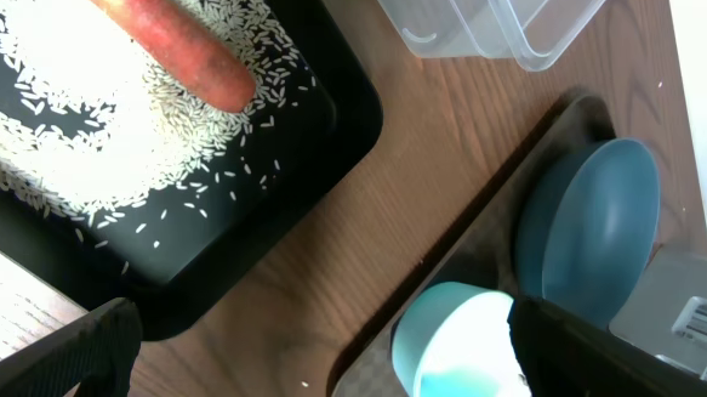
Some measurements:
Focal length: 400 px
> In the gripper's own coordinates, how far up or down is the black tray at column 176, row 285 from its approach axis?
Down: 8.5 centimetres.
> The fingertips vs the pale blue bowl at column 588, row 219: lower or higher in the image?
Lower.
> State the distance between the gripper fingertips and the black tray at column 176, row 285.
16.4 centimetres.
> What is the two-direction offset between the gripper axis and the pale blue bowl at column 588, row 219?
Right: 29.0 centimetres and down: 15.8 centimetres.
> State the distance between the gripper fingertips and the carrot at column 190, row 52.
14.8 centimetres.
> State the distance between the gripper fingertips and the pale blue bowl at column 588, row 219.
44.5 centimetres.
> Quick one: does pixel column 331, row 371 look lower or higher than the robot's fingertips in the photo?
Lower.
